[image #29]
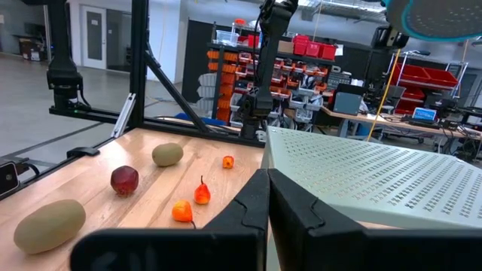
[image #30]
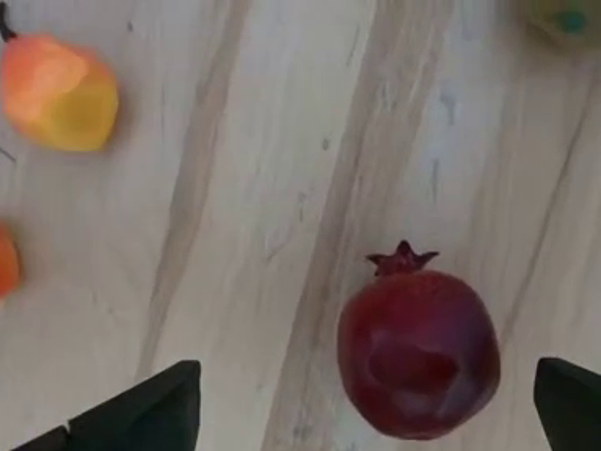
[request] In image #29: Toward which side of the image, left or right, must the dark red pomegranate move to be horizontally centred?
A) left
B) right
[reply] B
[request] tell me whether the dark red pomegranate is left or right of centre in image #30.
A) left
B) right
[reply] B
